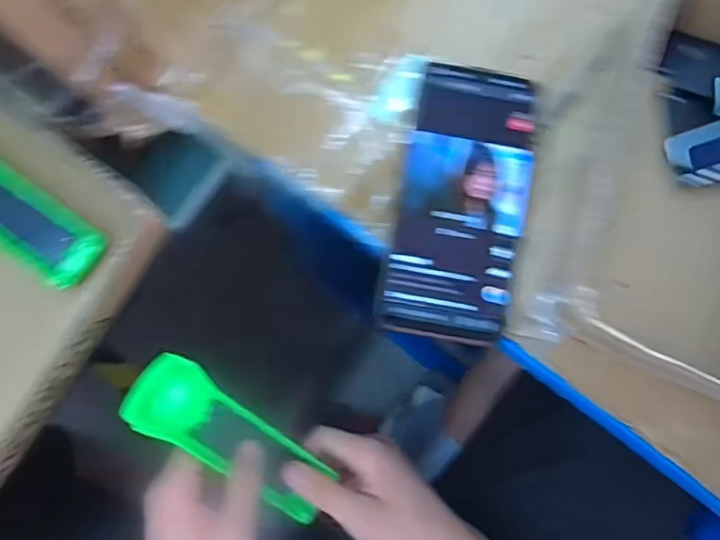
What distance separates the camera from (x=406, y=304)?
32.5 cm

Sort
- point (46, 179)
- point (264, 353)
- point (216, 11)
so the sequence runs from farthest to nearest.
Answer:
point (264, 353) > point (46, 179) > point (216, 11)

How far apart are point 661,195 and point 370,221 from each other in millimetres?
182

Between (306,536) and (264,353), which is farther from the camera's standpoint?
(264,353)

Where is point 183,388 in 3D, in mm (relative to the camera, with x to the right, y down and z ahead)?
(-119, 79, 369)

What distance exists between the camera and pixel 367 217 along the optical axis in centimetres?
33.8

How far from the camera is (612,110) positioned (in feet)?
1.147

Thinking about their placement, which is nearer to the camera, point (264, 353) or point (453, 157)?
point (453, 157)

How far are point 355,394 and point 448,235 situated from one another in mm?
808

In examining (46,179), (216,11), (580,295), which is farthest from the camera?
(46,179)

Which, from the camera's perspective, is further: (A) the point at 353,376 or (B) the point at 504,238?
(A) the point at 353,376

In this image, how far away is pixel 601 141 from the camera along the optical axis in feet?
1.163

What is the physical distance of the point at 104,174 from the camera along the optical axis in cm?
32.0

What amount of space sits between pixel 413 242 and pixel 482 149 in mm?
70

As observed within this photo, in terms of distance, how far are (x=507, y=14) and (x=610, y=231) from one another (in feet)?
0.513

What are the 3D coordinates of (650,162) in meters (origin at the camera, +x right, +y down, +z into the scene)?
(0.181, -0.067, 0.349)

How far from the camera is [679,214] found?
34.5 centimetres

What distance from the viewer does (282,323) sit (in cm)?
108.5

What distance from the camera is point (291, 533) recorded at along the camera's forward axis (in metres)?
0.445

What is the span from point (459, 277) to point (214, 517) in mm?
219

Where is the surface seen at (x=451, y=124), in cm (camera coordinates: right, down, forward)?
(5.6, -8.9, 34.0)

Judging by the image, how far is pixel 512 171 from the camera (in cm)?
33.5

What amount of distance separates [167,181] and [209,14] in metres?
0.117
